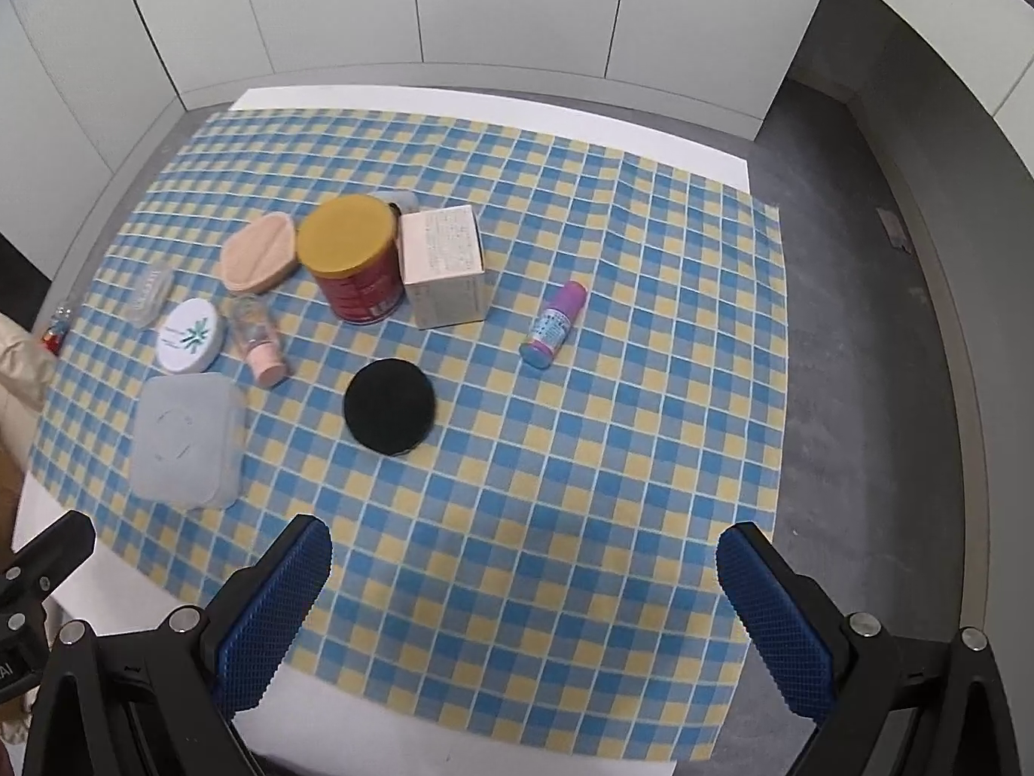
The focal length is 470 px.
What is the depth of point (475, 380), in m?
0.267
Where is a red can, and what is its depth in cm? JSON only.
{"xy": [349, 239], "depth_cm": 22.8}
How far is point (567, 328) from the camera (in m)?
0.268
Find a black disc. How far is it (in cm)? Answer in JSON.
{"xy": [391, 395], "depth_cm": 25.4}
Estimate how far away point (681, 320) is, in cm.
28.8
